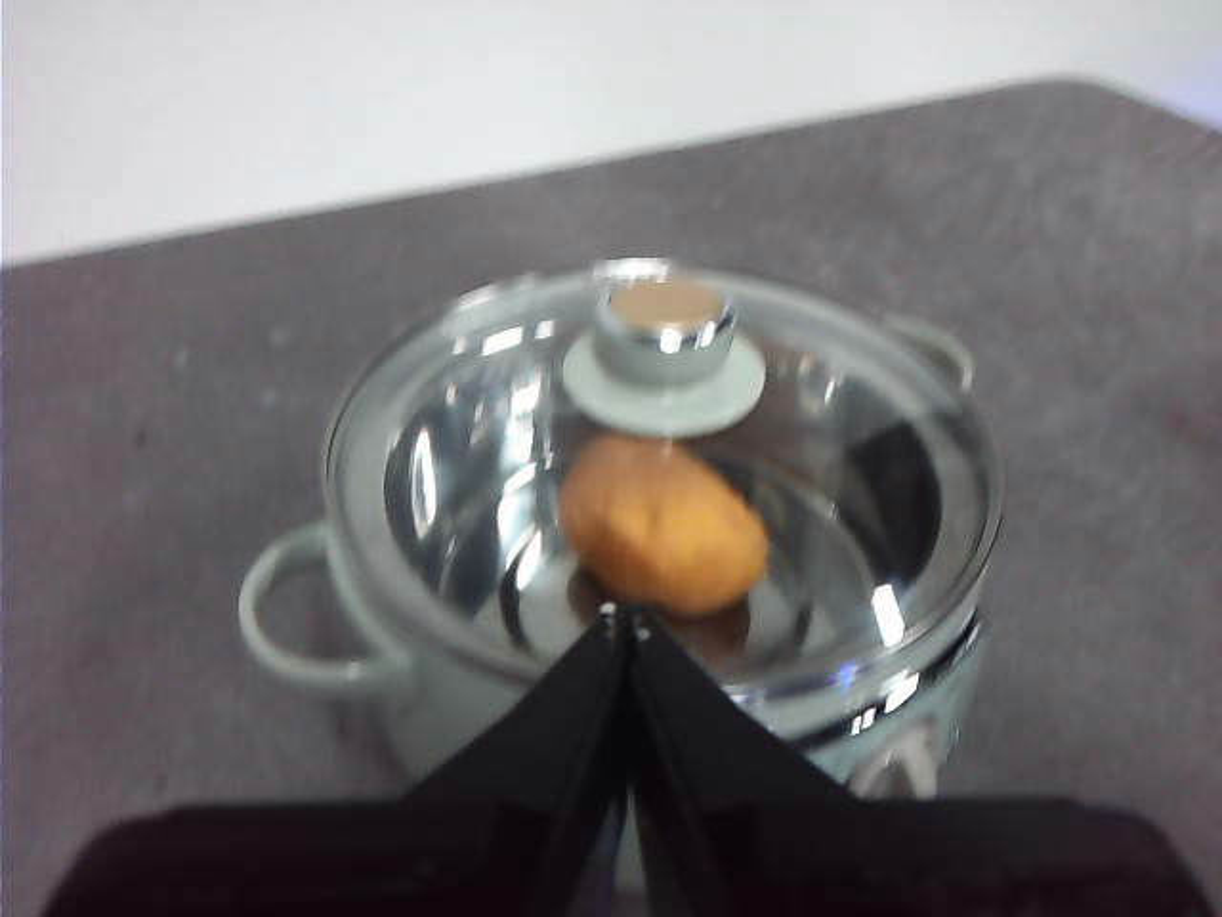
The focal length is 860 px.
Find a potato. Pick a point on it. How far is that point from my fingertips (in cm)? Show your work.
Where the fingertips would meet: at (625, 635), depth ~ 13.3 cm
Potato: at (663, 522), depth ~ 34.0 cm
Ahead = object depth - fingertip depth = 34.0 - 13.3 = 20.7 cm
Right of the fingertips ~ 1.5 cm
Down from the fingertips ~ -0.2 cm
Straight-line distance = sqrt(ahead**2 + right**2 + down**2) = sqrt(20.7**2 + 1.5**2 + (-0.2)**2) = 20.8 cm
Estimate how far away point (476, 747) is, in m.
0.089
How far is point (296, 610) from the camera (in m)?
0.438
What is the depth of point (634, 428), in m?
0.285
